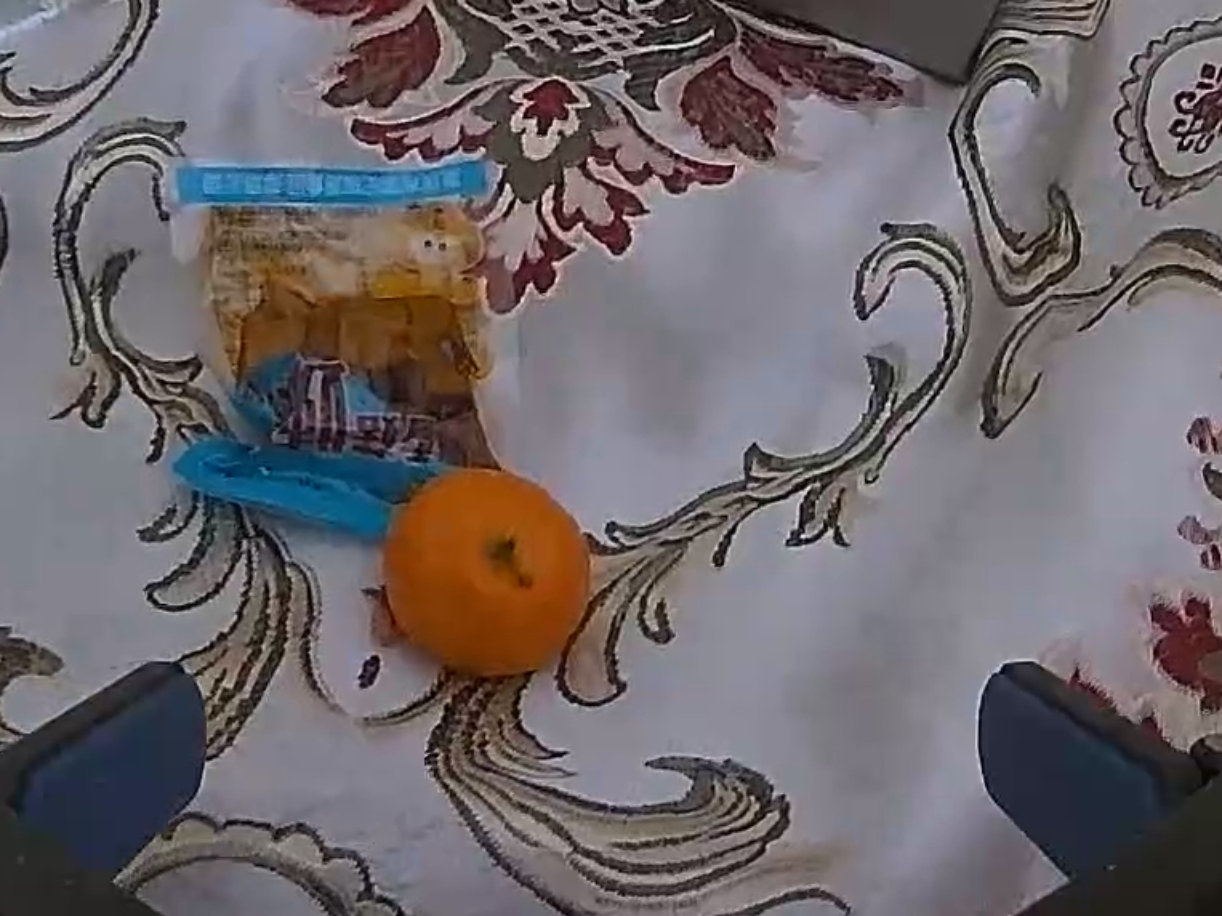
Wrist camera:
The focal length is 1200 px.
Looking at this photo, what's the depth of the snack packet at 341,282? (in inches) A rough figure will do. about 10 in
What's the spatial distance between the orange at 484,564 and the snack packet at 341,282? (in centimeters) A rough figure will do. about 8 cm
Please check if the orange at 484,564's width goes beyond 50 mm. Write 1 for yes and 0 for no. 0
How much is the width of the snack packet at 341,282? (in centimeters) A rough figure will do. about 6 cm
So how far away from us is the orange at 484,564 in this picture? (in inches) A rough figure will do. about 8 in
